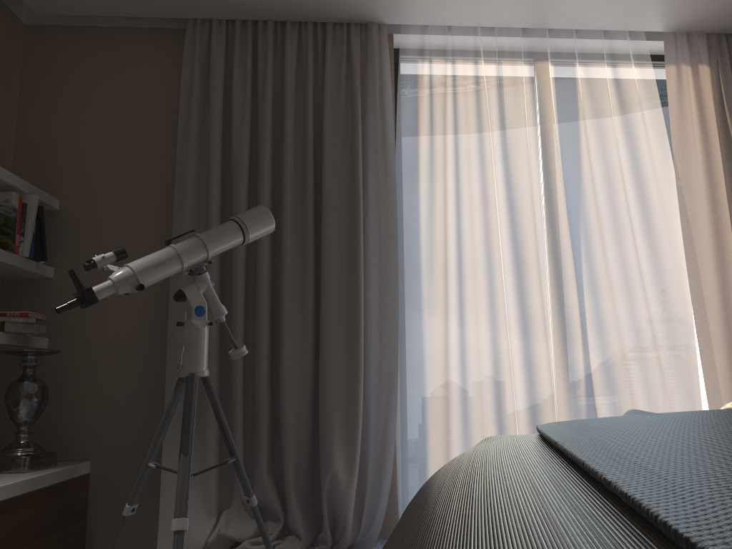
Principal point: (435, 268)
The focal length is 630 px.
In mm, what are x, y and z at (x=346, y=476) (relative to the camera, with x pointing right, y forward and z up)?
(-370, 2615, -866)

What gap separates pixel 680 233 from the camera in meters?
3.22

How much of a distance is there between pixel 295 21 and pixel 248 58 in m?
0.31

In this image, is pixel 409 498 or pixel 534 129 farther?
pixel 534 129

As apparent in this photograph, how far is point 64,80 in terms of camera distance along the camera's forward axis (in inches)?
122

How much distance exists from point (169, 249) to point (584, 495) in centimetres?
197

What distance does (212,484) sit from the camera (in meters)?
2.62

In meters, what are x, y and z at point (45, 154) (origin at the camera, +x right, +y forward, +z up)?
(-1.88, 3.03, 0.55)

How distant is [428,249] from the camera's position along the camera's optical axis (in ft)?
10.0

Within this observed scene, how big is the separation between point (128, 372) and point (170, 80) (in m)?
1.45

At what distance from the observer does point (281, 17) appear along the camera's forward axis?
123 inches

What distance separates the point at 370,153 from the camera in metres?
3.06

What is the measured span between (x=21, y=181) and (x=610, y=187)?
106 inches

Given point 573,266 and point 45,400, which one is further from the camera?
point 573,266

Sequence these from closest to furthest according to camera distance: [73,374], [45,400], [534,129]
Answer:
[45,400]
[73,374]
[534,129]

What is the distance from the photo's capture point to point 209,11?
3.07 metres

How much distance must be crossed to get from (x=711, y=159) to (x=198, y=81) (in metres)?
2.60

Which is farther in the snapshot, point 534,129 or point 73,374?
point 534,129

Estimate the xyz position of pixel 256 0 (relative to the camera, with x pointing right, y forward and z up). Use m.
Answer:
(-0.85, 2.99, 1.27)

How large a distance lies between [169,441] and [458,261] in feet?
5.01

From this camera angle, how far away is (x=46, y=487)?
7.93 feet

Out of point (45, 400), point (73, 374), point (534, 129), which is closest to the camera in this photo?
point (45, 400)

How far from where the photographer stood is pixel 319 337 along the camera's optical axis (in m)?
2.91
